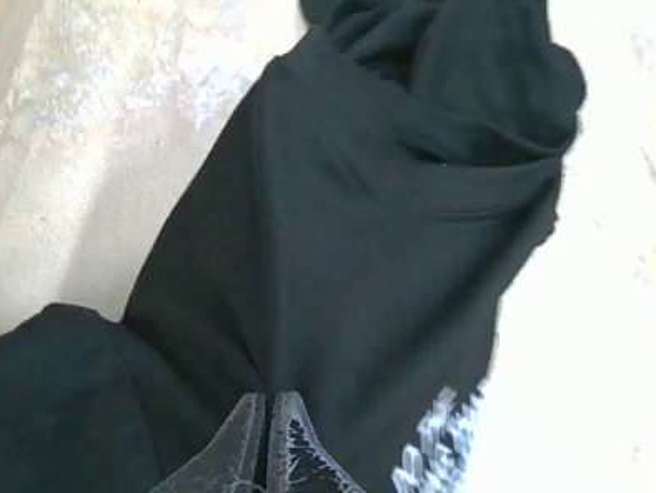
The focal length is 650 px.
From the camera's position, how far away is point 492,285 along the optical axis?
255 mm

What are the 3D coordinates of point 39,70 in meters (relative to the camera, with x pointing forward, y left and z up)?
(0.264, 0.117, 0.071)

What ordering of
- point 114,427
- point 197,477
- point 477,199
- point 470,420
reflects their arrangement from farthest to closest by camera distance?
1. point 470,420
2. point 477,199
3. point 114,427
4. point 197,477

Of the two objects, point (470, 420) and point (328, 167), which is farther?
point (470, 420)

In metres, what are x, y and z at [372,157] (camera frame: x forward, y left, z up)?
(0.242, -0.016, 0.032)

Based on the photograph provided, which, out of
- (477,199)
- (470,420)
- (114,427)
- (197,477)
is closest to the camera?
(197,477)

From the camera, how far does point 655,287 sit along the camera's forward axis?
361 mm

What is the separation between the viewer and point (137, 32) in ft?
0.93

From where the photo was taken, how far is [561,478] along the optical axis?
1.040 feet

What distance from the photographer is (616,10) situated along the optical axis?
0.39 metres

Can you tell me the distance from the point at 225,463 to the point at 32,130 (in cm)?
20.8

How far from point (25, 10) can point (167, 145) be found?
0.07 metres

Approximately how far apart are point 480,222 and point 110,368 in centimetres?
14.9

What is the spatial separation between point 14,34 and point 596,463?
0.33 metres

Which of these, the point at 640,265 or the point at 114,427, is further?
the point at 640,265

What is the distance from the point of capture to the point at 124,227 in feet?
0.87

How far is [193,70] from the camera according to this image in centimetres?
28.8

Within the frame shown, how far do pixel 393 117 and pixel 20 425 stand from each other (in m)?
0.17

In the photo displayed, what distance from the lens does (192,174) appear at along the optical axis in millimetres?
279

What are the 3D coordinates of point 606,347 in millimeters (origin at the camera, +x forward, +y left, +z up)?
(342, -147, -53)

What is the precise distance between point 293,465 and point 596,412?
281 mm

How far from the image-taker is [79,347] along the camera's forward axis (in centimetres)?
19.2

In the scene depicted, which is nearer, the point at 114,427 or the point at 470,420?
the point at 114,427
